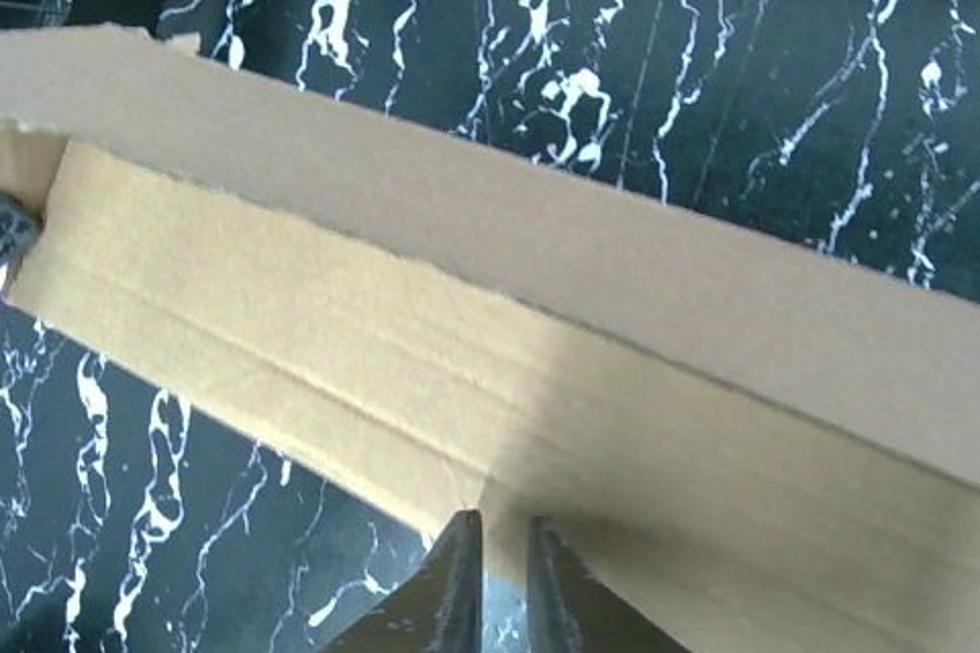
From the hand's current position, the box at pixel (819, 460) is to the right.
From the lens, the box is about 134 millimeters away.
